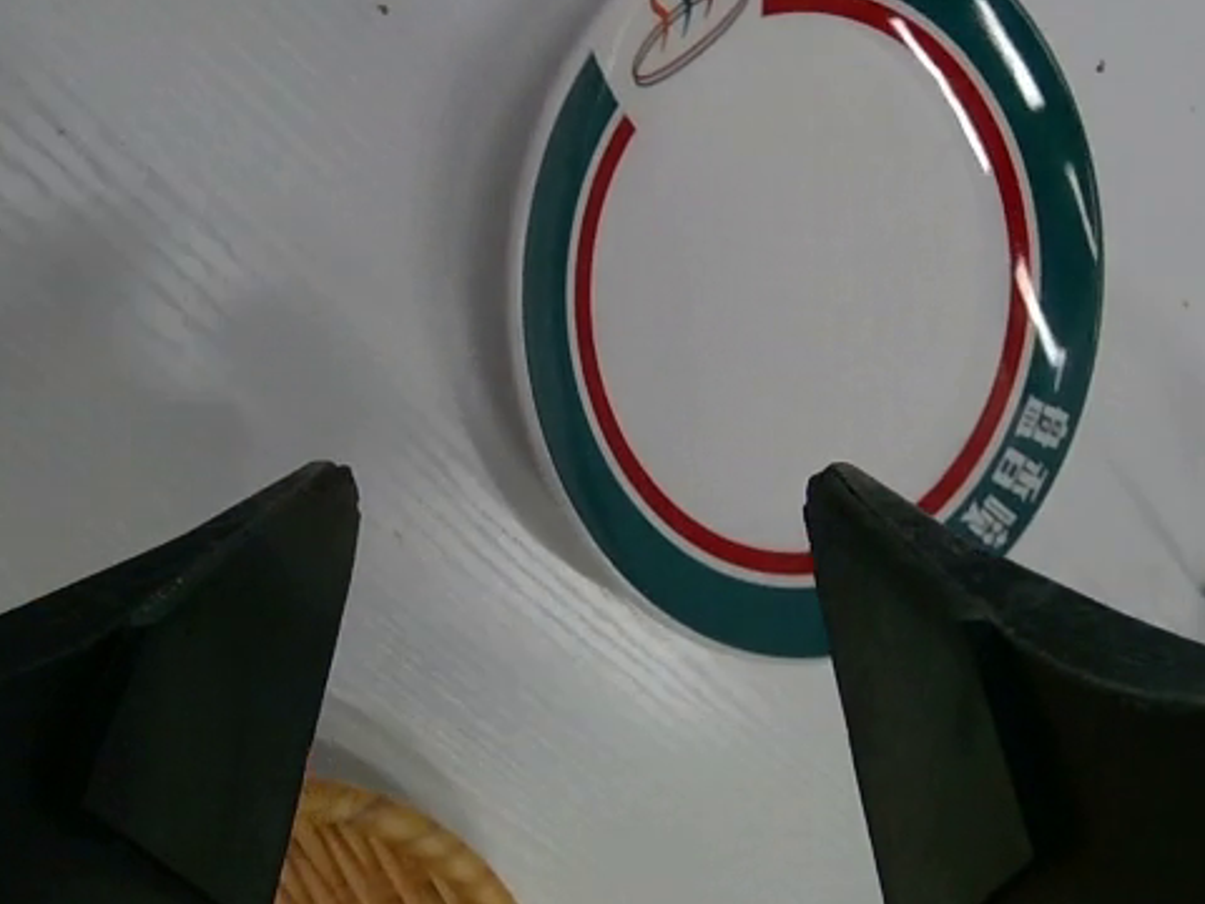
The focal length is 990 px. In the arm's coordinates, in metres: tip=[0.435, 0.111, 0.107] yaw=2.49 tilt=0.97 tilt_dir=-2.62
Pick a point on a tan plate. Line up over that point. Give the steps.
Tan plate: pixel (380, 885)
Where the gripper would land: (402, 431)
Offset right in the image ≈ -0.010 m
Offset up in the image ≈ -0.098 m
Image right, in the arm's axes = (cos(yaw), sin(yaw)) = (cos(2.49), sin(2.49)) = (-0.795, 0.606)
Image up, in the arm's axes = (-sin(yaw), cos(yaw)) = (-0.606, -0.795)
Move = offset right × image right + offset up × image up = -0.010 × (-0.795, 0.606) + (-0.098) × (-0.606, -0.795) = (0.067, 0.072) m
New position = tip + move = (0.435, 0.111) + (0.067, 0.072) = (0.502, 0.183) m
Distance to move = √(0.067² + 0.072²) = 0.098 m
Lined up already (within 0.02 m)? 0.098 ≥ 0.02, so no
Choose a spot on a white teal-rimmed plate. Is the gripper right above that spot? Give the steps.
White teal-rimmed plate: pixel (809, 237)
Where the gripper would land: (402, 431)
Offset right in the image ≈ 0.121 m
Offset up in the image ≈ 0.051 m
Image right, in the arm's axes = (cos(yaw), sin(yaw)) = (cos(2.49), sin(2.49)) = (-0.795, 0.606)
Image up, in the arm's axes = (-sin(yaw), cos(yaw)) = (-0.606, -0.795)
Move = offset right × image right + offset up × image up = 0.121 × (-0.795, 0.606) + 0.051 × (-0.606, -0.795) = (-0.127, 0.033) m
New position = tip + move = (0.435, 0.111) + (-0.127, 0.033) = (0.308, 0.144) m
Distance to move = √((-0.127)² + 0.033²) = 0.131 m
Lined up (within 0.02 m)? 0.131 ≥ 0.02, so no
